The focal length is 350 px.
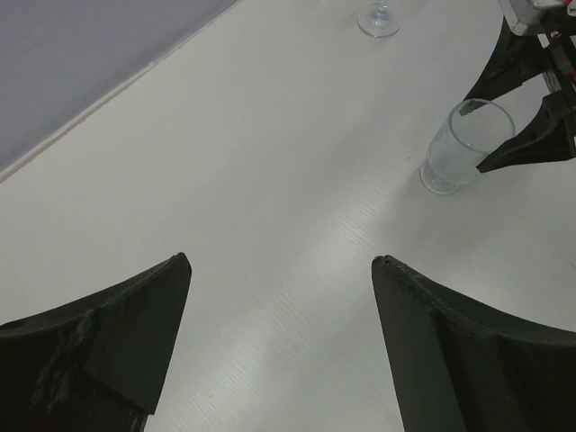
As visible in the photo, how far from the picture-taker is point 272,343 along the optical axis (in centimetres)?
39.8

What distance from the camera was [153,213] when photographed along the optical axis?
0.454 meters

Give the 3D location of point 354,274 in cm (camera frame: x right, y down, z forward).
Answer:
(7.6, 6.4, 42.3)

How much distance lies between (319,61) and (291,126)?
12.4cm

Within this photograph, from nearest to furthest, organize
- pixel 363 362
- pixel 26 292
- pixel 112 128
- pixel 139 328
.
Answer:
pixel 139 328 < pixel 363 362 < pixel 26 292 < pixel 112 128

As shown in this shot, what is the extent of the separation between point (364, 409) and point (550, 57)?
37.3 centimetres

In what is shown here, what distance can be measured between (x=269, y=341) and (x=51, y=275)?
0.918 feet

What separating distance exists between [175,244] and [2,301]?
0.214m

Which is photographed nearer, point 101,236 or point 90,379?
point 90,379

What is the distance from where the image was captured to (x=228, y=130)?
0.495 metres

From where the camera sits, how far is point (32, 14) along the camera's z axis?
392 millimetres

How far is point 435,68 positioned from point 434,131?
0.112 m

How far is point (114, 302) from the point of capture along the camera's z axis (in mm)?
94

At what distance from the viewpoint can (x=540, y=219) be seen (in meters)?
0.442

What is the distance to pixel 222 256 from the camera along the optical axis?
433 mm

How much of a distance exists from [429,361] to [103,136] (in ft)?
1.732

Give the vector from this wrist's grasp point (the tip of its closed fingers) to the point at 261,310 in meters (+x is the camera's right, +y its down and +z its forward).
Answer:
(-0.027, 0.086, 0.261)

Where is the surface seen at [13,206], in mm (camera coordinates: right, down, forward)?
(-367, -18, 461)

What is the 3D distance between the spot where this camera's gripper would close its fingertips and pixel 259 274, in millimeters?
281

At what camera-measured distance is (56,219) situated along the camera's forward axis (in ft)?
1.489

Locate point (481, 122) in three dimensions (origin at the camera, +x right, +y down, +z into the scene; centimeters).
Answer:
(21.2, -10.8, 38.7)

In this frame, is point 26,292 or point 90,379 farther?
point 26,292

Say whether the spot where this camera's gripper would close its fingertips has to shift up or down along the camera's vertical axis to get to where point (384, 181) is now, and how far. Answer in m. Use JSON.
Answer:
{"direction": "up", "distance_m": 0.070}

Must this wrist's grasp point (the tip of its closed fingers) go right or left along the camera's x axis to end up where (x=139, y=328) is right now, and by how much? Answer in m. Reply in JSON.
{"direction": "left", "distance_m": 0.039}

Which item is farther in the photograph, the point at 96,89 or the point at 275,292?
the point at 96,89

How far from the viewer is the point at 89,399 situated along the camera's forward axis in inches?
3.13

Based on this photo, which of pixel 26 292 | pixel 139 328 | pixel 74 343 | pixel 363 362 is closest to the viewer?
pixel 74 343
